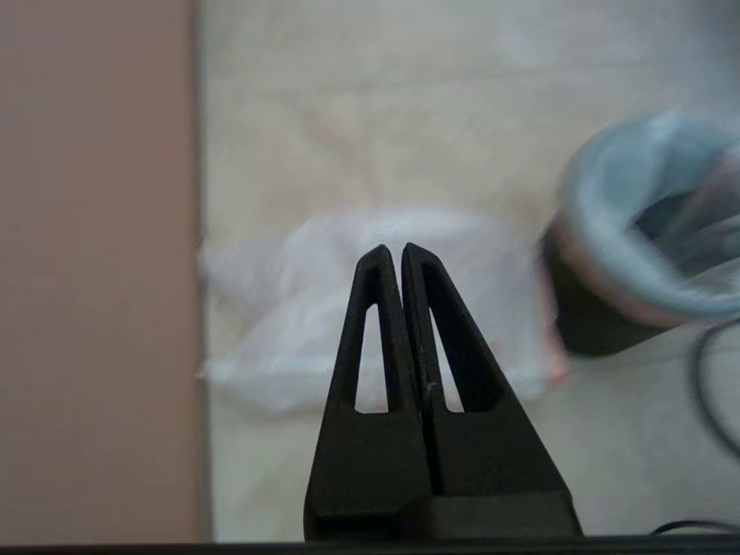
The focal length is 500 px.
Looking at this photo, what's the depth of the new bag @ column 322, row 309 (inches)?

The new bag @ column 322, row 309 sits about 26.0 inches away.

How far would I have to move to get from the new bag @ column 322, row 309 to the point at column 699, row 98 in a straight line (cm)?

Just about 96.3 centimeters.

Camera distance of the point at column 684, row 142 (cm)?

I'd say 62.8 centimeters.

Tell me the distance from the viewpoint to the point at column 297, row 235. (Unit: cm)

74.8 centimeters or so.

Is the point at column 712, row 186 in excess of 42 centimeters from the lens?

yes

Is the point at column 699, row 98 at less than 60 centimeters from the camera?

no

